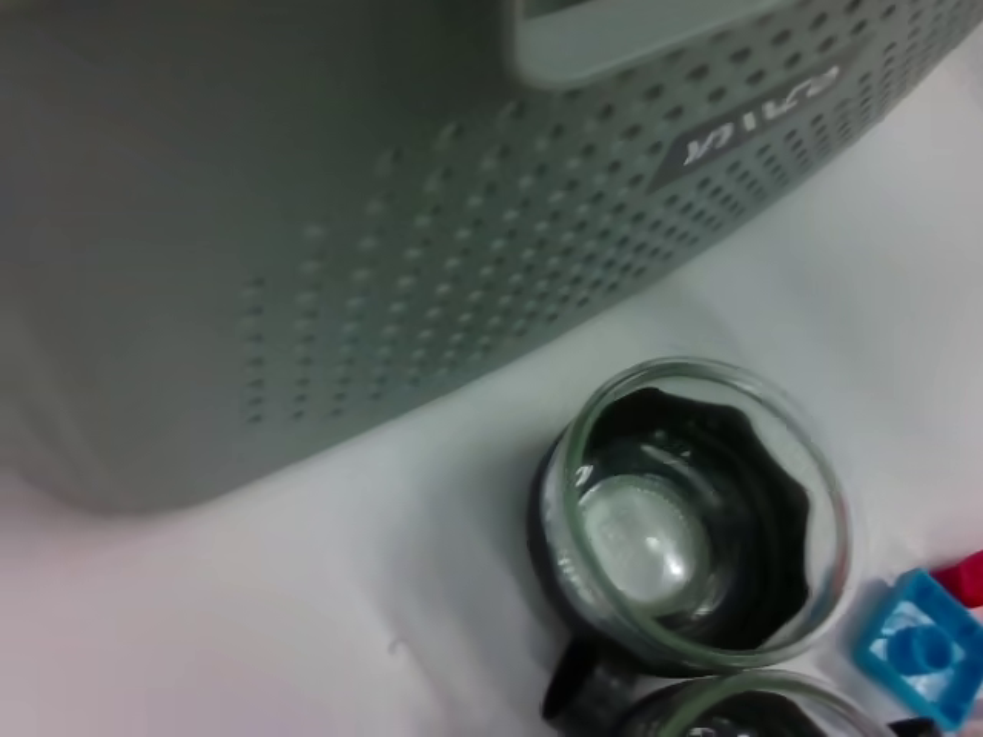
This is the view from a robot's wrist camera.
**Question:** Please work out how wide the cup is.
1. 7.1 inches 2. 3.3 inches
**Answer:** 2. 3.3 inches

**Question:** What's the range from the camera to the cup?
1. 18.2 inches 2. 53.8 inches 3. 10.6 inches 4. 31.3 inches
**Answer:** 3. 10.6 inches

